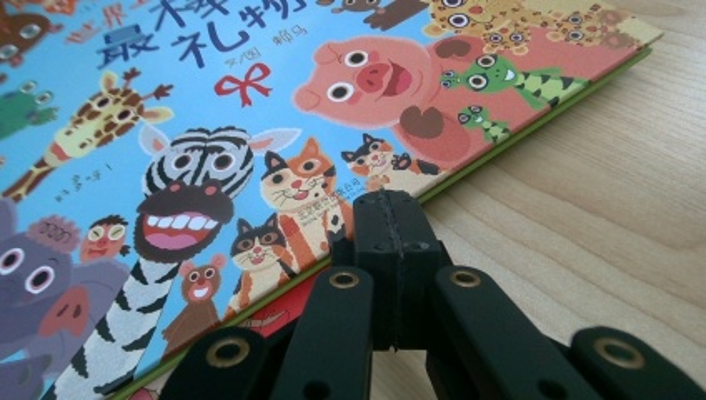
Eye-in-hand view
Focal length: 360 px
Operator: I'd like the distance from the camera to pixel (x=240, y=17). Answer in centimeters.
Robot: 18.0 centimeters.
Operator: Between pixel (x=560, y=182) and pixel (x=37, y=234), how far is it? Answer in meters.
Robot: 0.162 meters.
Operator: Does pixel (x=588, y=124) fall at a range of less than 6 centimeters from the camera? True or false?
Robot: False.
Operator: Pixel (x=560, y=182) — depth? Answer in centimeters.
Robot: 12.0 centimeters.
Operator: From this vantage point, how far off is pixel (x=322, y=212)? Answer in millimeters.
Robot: 94 millimeters.
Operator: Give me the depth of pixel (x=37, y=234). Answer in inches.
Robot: 4.1 inches.
